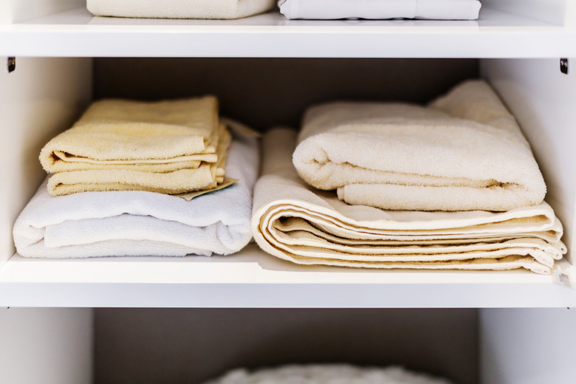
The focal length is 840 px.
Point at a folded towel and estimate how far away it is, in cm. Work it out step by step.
Location: (391, 231)
Opposite edges: (254, 207), (562, 253)
Apparent size = √((562 − 254)² + (253 − 207)²) = 311 px
Real size ≈ 36.0 cm
Distance = focal length × real size ÷ apparent size = 840 × 36.0 ÷ 311 = 97.2 cm
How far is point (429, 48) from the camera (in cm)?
89.8
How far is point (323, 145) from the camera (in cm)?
100.9
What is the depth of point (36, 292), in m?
0.944
